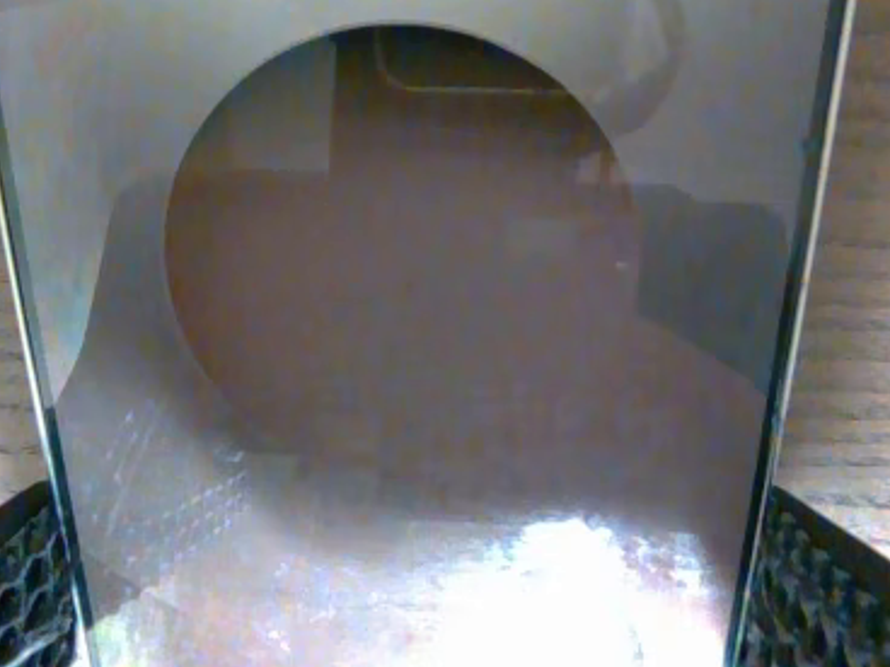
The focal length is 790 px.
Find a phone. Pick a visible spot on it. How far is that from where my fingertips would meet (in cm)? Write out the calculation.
Where the fingertips would meet: pixel (404, 532), depth ≈ 9.5 cm
Phone: pixel (409, 64), depth ≈ 7.1 cm
Ahead = object depth − fingertip depth = 7.1 − 9.5 = -2.4 cm
Right of the fingertips ≈ 0.1 cm
Down from the fingertips ≈ -5.1 cm
Distance = √(ahead² + right² + down²) = √((-2.4)² + 0.1² + (-5.1)²) = 5.6 cm
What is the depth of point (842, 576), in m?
0.07
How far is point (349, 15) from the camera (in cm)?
6.9
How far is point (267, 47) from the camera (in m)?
0.07
